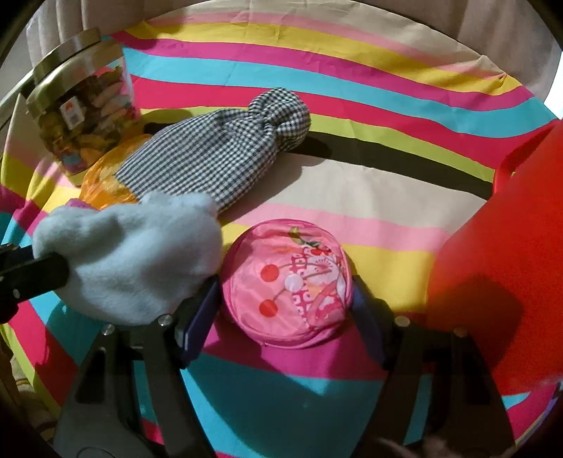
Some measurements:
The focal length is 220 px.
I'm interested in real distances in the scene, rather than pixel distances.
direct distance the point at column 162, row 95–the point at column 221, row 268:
32.4 cm
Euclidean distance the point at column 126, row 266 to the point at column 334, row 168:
16.8 cm
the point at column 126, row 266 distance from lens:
7.1 cm
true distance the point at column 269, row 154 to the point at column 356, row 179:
7.9 cm
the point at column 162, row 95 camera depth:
27.2 cm
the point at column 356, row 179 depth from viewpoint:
17.5 cm
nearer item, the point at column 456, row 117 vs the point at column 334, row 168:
the point at column 334, row 168
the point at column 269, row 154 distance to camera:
14.5 cm
